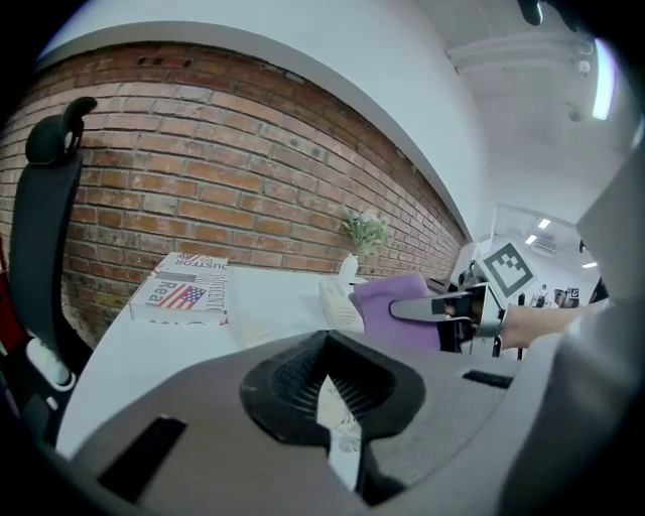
Given the purple cloth at <381, 299> and the spot at <413, 260>, return the one farther from the camera.
Answer:
the spot at <413, 260>
I want the depth gap: how far behind the spot at <229, 280> is the spot at <288, 150>?
Answer:
2.5 inches
Using depth, how far is the spot at <288, 150> from the spot at <229, 280>?
Answer:
17.6 inches
Guess how far the spot at <383, 124> is from the lens.
Answer:
18.9 inches
what is distance of the spot at <279, 275> to the camera
Answer:
20.2 inches
How far is the spot at <297, 290> from where the picture was taken?
Answer:
17.6 inches
The spot at <331, 268> is how far from the camera?
Answer:
26.8 inches
